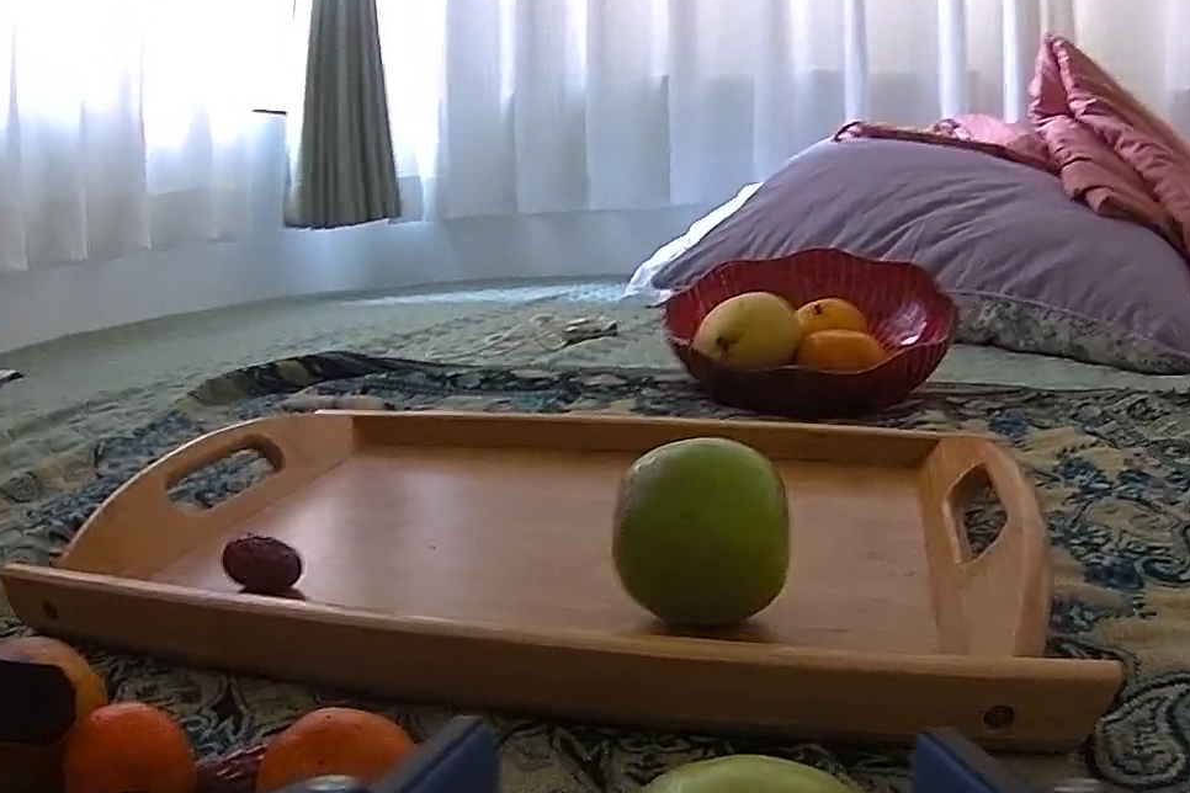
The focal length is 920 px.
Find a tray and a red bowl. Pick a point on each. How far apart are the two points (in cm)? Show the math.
Tray: at (449, 537), depth ≈ 36.1 cm
Red bowl: at (907, 309), depth ≈ 68.0 cm
Offset in the image plane ≈ 30.4 cm
Depth offset = 68.0 − 36.1 = 31.9 cm
Distance = √(offset in the image plane² + depth offset²) = √(30.4² + 31.9²) = 44.1 cm
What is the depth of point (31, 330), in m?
1.128
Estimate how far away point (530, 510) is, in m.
0.390
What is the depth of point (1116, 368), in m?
0.859
